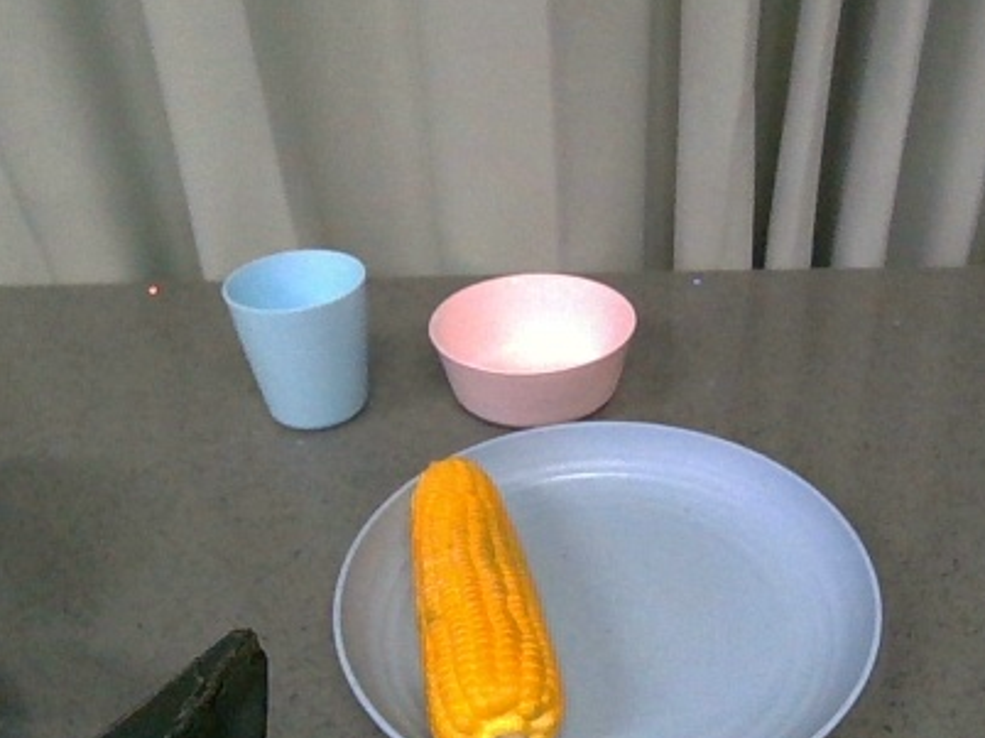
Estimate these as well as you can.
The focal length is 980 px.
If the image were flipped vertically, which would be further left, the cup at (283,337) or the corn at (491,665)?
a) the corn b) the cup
b
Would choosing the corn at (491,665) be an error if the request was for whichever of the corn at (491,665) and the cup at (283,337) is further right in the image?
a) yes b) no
b
